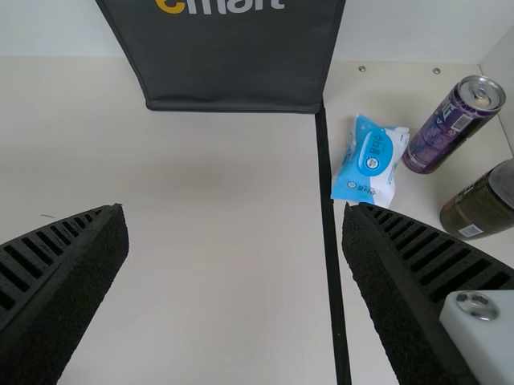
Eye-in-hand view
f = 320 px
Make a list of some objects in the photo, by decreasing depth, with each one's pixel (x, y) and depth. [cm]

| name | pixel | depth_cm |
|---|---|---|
| black emart bag | [218, 55] | 45.0 |
| blue wet wipes pack | [373, 151] | 44.8 |
| dark brown jar | [486, 207] | 37.4 |
| purple soda can | [475, 100] | 37.4 |

